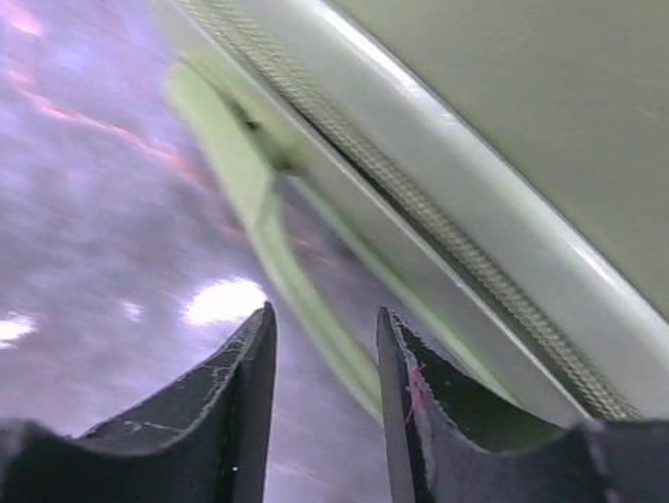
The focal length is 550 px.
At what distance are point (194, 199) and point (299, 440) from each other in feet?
0.358

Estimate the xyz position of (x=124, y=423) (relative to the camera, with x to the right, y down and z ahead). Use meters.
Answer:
(-0.030, 0.024, 0.078)

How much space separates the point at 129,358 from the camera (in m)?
0.220

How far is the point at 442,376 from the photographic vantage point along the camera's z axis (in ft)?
0.322

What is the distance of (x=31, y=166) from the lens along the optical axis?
236mm

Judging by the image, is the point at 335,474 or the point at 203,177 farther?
the point at 203,177

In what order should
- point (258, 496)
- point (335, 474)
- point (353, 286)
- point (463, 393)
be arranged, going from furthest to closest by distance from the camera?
point (353, 286), point (335, 474), point (258, 496), point (463, 393)

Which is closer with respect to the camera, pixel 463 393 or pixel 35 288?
pixel 463 393

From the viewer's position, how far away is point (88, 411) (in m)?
0.214

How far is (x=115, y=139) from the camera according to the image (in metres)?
0.242

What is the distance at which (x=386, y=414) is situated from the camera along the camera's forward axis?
123 mm

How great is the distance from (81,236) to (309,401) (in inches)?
4.62

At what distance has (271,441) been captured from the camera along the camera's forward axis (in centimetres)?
21.6

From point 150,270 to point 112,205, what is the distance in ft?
0.110

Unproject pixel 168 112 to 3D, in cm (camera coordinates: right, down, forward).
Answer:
(-7.4, -6.2, 24.7)

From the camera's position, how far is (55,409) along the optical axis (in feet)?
0.699

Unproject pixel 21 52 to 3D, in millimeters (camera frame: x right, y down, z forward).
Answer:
(-143, -91, 249)

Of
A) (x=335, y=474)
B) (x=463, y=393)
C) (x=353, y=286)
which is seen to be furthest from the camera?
(x=353, y=286)

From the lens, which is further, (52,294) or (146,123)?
(146,123)

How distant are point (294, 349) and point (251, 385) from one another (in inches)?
4.90

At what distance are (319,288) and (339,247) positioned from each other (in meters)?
0.020

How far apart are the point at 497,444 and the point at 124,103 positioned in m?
0.231

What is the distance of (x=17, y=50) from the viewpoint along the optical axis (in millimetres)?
249
